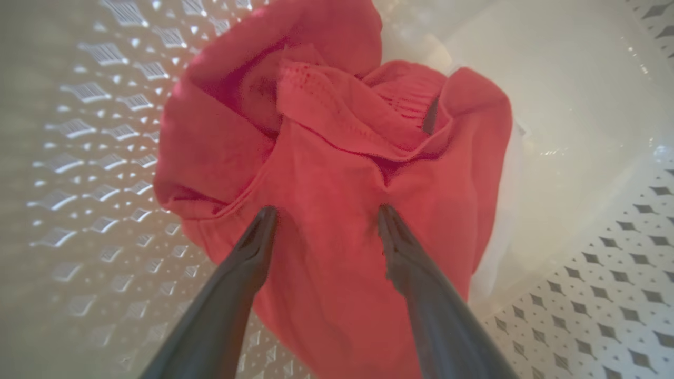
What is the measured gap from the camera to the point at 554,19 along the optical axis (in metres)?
0.13

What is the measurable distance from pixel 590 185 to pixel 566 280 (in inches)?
2.23

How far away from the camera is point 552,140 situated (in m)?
0.14

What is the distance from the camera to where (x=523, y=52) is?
0.14 meters

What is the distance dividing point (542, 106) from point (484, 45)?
4.7cm

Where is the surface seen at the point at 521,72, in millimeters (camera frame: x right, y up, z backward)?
(104, 61, -141)

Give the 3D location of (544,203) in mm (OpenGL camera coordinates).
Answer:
(123, -13, -148)

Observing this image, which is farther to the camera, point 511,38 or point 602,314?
point 511,38

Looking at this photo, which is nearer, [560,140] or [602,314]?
[602,314]

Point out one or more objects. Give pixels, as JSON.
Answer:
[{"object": "soft red fabric clothing", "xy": [326, 158]}]

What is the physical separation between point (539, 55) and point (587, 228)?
0.10m

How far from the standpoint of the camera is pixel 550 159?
0.472 ft

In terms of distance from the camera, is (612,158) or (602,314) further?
(612,158)

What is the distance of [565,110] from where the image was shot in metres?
0.14

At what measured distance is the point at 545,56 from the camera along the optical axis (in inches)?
5.39

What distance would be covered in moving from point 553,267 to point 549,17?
140mm

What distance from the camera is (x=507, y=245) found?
0.502ft

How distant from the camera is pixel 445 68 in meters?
0.15
